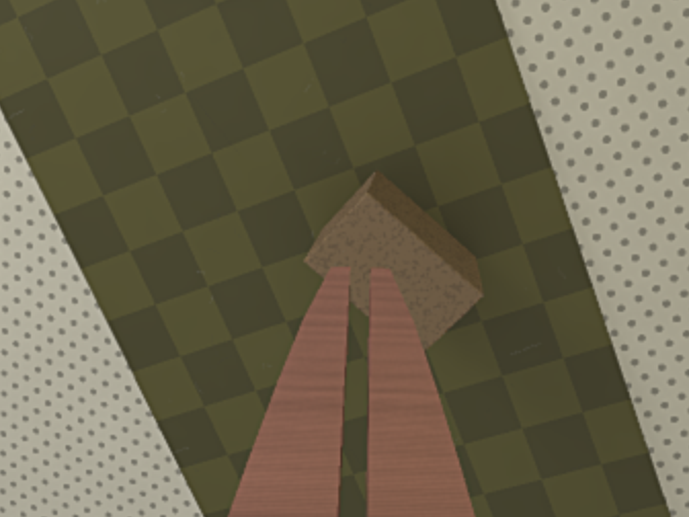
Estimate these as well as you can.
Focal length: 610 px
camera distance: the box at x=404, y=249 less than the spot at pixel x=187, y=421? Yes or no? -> Yes.
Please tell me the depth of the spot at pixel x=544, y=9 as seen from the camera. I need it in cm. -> 26.6
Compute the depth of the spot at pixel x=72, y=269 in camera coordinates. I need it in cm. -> 34.7
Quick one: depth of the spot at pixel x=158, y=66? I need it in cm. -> 29.8
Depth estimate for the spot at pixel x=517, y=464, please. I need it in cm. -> 34.7
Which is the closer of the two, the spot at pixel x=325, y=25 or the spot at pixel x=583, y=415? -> spot at pixel x=325, y=25
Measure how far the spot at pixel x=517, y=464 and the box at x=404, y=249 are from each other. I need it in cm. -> 16.0
